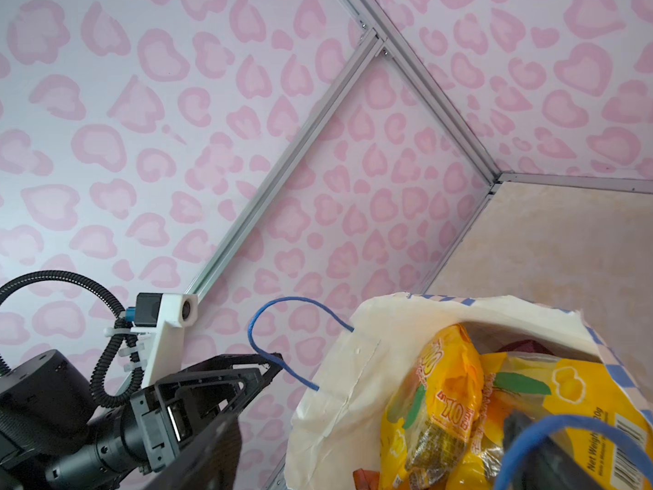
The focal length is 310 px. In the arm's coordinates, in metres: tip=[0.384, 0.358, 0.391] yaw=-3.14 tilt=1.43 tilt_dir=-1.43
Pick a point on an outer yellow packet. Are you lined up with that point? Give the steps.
Outer yellow packet: pixel (431, 413)
Where the gripper would land, going straight down: below the image
Gap right in the image ≈ -0.082 m
Gap up in the image ≈ 0.089 m
Image right, in the arm's axes = (cos(yaw), sin(yaw)) = (cos(-3.14), sin(-3.14)) = (-1.000, -0.002)
Image up, in the arm's axes = (-sin(yaw), cos(yaw)) = (0.002, -1.000)
Move = gap right · image right + gap up · image up = -0.082 · (-1.000, -0.002) + 0.089 · (0.002, -1.000) = (0.082, -0.089) m
Goal = tip + move = (0.384, 0.358) + (0.082, -0.089) = (0.466, 0.269) m
Distance to move = √(0.082² + (-0.089)²) = 0.121 m
Lined up (within 0.02 m)? 0.121 ≥ 0.02, so no
